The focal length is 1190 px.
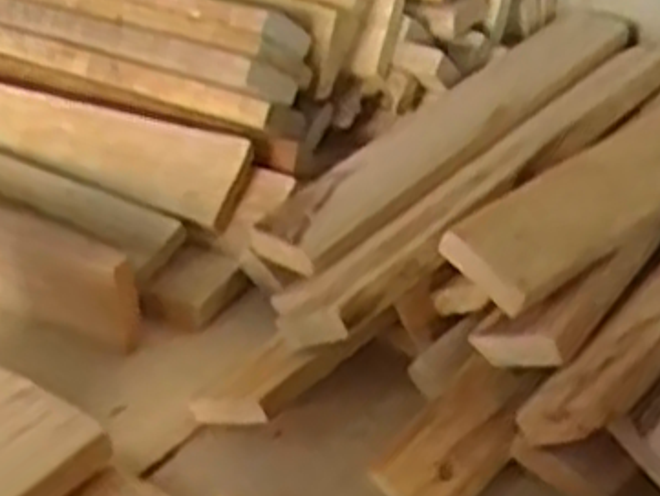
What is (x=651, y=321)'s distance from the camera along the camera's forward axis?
1.769 feet

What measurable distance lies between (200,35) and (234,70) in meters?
0.06

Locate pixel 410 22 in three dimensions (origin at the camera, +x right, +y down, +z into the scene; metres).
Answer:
(0.054, -0.152, 0.804)

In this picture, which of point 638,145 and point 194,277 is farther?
point 194,277

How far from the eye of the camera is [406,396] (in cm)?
63.0

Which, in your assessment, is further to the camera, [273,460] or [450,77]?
[450,77]

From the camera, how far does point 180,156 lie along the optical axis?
2.421 ft

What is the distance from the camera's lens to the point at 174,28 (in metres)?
0.76

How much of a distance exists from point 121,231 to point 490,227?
245mm

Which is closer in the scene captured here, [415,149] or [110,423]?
[110,423]

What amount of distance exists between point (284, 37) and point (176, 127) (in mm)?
88

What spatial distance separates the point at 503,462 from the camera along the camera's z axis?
0.56 meters

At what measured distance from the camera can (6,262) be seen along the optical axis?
663mm

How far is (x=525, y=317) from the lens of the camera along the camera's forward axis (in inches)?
21.70

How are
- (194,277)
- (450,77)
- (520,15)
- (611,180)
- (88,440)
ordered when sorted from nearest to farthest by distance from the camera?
(88,440), (611,180), (194,277), (450,77), (520,15)

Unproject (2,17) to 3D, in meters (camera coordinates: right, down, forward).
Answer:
(-0.224, -0.158, 0.839)

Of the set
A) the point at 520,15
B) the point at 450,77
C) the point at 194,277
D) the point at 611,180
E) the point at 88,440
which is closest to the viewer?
the point at 88,440

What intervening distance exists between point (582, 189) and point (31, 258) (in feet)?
0.97

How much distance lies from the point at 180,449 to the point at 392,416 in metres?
0.11

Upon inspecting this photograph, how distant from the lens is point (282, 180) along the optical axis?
0.74 metres

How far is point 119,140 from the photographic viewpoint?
76.9cm

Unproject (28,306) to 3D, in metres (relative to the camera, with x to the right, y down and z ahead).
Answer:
(-0.164, 0.032, 0.661)

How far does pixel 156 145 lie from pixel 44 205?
0.267 feet
